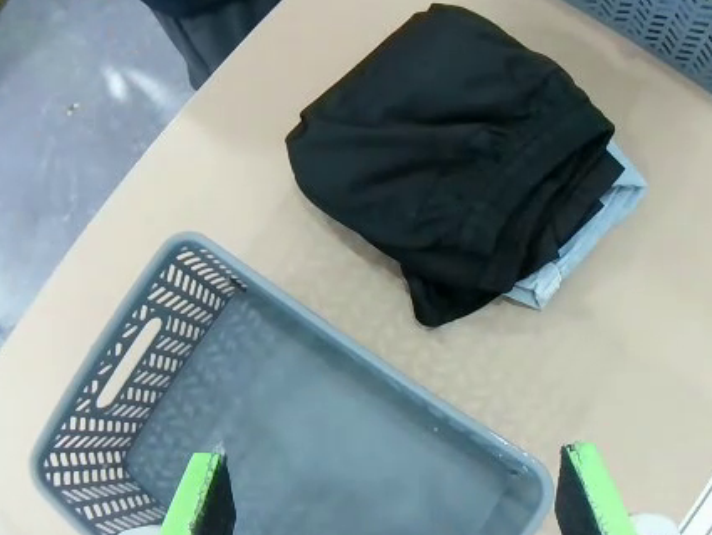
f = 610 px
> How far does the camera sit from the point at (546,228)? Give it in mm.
438 millimetres from the camera.
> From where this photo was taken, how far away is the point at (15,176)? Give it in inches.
Somewhere near 66.0 inches.
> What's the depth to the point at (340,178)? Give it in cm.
About 45.7 centimetres from the camera.
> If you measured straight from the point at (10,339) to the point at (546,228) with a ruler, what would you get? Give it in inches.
The distance is about 20.5 inches.
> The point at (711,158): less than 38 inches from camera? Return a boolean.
true
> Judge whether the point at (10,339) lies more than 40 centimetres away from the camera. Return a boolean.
true
